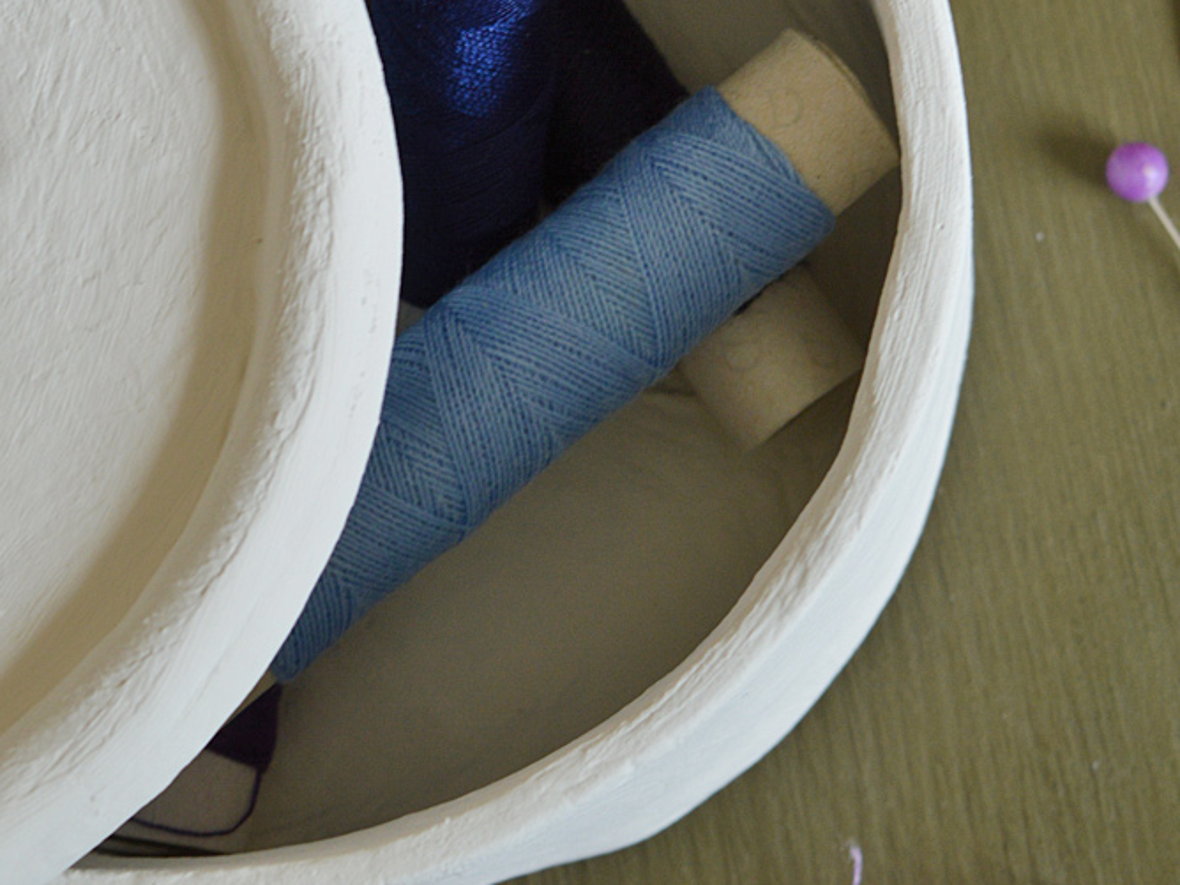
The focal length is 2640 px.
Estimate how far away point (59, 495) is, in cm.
16.5
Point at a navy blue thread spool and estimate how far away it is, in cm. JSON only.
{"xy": [589, 43], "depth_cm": 21.3}
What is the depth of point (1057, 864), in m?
0.199
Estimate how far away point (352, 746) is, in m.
0.208
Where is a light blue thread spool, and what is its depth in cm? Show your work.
Pixel: (560, 340)
Edges: (272, 665), (767, 138)
Apparent size = sqrt((767 - 272)^2 + (665 - 138)^2) = 723 px
True size ≈ 5.3 cm
Distance from the camera = focal length * true size / apparent size = 2640 * 5.3 / 723 = 19.4 cm
